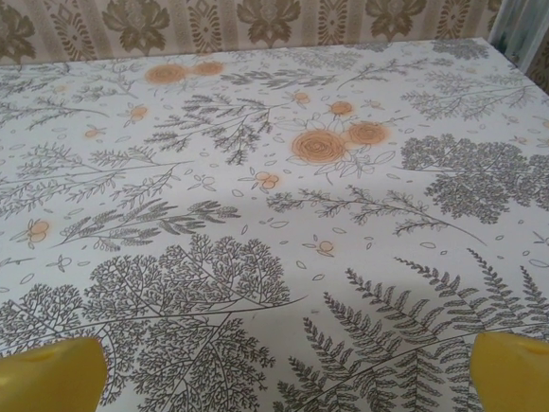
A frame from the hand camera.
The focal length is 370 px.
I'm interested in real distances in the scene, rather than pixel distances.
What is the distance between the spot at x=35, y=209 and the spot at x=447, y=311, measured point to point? 25.3 centimeters
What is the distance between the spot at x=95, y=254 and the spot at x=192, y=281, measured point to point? 6.3 centimeters
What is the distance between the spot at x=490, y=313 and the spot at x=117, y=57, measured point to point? 44.0 centimeters
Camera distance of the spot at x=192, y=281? 20.0 centimeters
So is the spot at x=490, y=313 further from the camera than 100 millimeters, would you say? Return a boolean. true
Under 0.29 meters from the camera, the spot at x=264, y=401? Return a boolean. true
